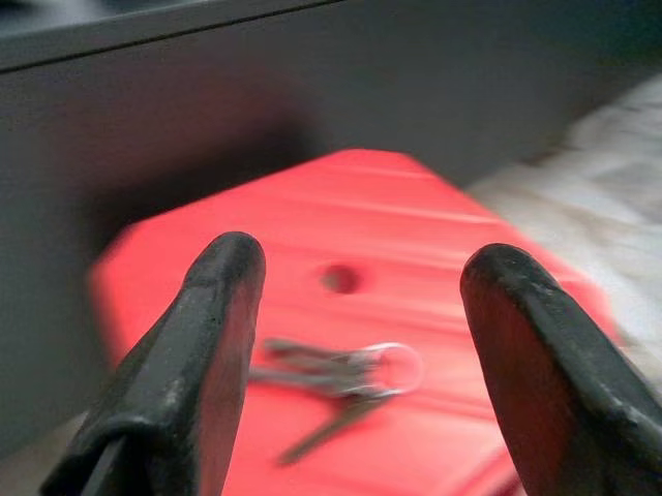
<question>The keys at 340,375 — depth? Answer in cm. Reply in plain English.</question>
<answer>I'd say 21.9 centimetres.</answer>
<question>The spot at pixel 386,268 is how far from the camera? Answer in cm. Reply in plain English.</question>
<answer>Depth: 28.5 centimetres.</answer>
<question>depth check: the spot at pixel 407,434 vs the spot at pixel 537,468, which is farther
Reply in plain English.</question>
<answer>the spot at pixel 407,434</answer>
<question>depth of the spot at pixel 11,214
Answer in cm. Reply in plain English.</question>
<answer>About 29.2 centimetres.</answer>
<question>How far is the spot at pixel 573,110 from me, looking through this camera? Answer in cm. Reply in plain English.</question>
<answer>Looks like 82.1 centimetres.</answer>
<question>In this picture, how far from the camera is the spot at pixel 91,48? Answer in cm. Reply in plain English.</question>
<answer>The spot at pixel 91,48 sits about 27.3 centimetres away.</answer>
